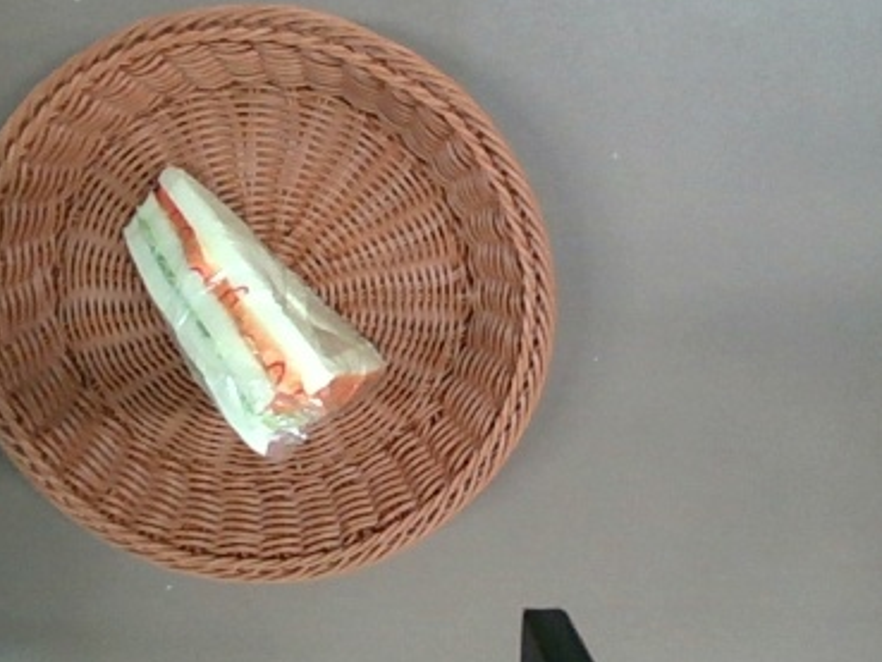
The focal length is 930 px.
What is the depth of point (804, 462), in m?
0.54
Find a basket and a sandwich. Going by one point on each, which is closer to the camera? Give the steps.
Basket: at (41, 405), depth ≈ 48.0 cm
Sandwich: at (249, 314), depth ≈ 40.6 cm
Compare the depths: 40.6 < 48.0
Closer to the camera: sandwich
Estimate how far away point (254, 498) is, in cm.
51.5
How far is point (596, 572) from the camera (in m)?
0.56
